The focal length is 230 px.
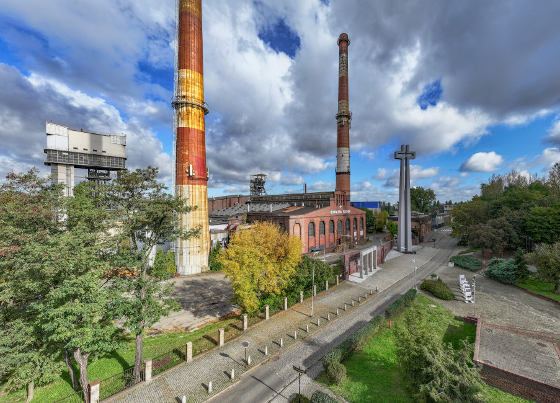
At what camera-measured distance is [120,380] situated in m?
14.8

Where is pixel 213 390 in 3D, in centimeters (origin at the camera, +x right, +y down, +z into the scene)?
(-415, 1175, 1406)

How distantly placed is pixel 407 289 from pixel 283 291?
690 inches

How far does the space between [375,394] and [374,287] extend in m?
18.7

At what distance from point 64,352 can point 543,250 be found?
161 feet

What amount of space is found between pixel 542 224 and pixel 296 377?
2079 inches

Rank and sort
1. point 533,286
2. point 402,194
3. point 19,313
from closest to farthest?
point 19,313 → point 533,286 → point 402,194

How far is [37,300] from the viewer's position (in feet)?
44.3

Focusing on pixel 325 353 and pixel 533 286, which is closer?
pixel 325 353

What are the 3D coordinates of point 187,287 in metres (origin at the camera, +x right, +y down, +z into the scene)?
(-12.88, 12.06, 31.61)

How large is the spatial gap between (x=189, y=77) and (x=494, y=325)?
49.0 meters

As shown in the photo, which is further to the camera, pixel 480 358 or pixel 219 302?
pixel 219 302

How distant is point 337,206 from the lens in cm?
5534

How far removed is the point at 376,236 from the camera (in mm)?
75812

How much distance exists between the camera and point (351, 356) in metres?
17.3

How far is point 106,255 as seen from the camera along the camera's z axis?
15.5 metres

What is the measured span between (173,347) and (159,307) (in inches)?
240

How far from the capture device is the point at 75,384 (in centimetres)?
1461

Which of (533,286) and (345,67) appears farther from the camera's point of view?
(345,67)

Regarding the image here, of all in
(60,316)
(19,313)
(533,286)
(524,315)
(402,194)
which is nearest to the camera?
(60,316)

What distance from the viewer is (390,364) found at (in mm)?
16500

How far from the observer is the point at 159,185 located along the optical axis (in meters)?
17.0

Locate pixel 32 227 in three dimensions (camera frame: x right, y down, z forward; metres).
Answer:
(-16.03, 1.71, 14.69)
